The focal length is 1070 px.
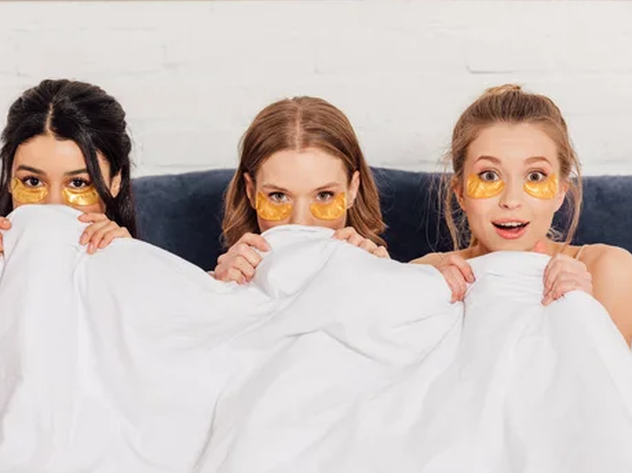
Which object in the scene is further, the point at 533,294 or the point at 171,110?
the point at 171,110

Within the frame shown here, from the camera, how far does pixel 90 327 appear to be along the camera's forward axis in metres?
1.64

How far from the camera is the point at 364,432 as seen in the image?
145 centimetres

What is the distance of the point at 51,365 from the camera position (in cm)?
154

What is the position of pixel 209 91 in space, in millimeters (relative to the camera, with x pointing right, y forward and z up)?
(-255, 2560, 349)

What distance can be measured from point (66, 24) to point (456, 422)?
1.53 m

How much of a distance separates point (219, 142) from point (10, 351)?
1109 mm

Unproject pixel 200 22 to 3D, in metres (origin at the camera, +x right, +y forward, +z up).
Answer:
(-0.27, 2.53, 0.51)

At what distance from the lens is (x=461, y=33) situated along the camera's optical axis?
8.43 feet

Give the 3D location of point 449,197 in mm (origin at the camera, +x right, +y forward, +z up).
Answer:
(270, 2166, 79)

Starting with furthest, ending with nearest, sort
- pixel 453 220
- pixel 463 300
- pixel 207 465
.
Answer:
pixel 453 220, pixel 463 300, pixel 207 465

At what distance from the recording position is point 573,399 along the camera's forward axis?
1.41m

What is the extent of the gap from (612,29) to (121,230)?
1.41 m

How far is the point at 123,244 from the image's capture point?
1.76 m

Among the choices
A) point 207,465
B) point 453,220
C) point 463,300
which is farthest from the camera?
point 453,220

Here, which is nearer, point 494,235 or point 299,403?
point 299,403

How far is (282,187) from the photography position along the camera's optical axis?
194 centimetres

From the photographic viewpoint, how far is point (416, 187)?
2327mm

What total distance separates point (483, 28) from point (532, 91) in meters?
0.19

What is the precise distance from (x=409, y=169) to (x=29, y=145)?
101cm

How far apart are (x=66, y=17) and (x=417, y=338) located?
1354 mm

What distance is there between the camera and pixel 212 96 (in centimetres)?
256

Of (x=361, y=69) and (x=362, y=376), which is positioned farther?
(x=361, y=69)
